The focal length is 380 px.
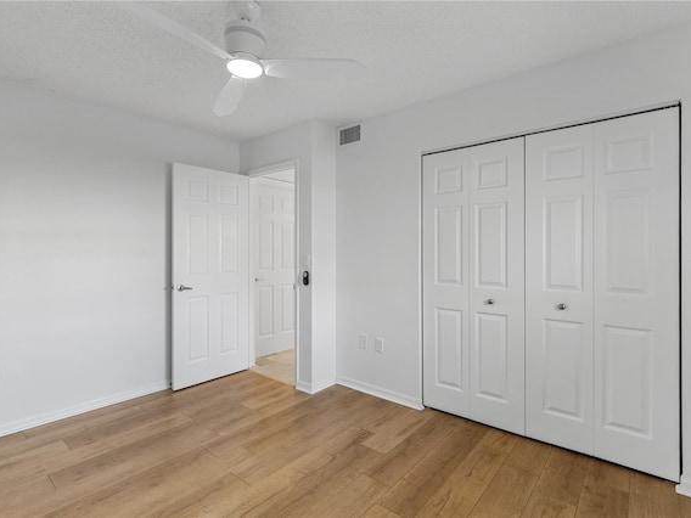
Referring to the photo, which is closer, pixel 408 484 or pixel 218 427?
pixel 408 484

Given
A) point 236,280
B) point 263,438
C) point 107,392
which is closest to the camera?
point 263,438

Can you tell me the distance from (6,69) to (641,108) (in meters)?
3.89

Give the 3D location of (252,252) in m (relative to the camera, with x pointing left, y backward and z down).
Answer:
(1.01, -4.08, -0.07)

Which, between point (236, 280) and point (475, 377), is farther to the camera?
point (236, 280)

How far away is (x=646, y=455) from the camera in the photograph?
207cm

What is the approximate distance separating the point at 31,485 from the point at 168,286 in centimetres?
175

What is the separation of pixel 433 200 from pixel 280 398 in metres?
2.10

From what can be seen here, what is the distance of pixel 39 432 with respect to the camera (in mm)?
2625

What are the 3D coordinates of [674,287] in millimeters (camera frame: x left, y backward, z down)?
(-1757, -1996, 152)

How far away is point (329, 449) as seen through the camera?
7.88 ft

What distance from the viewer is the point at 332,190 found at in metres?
3.53

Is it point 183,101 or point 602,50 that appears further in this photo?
point 183,101

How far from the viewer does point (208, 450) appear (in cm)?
239

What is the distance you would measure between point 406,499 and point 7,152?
3.37 meters

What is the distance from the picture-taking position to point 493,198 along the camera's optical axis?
8.57ft

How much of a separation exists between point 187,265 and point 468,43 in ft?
9.33

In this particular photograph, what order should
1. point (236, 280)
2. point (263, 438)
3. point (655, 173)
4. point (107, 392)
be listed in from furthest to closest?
point (236, 280) > point (107, 392) > point (263, 438) > point (655, 173)

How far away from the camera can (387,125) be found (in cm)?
317

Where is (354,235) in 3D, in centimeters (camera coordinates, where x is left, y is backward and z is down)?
(-8, -342, -22)

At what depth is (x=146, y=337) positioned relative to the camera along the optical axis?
11.0ft

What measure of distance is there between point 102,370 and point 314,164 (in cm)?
247

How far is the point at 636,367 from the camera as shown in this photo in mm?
2104
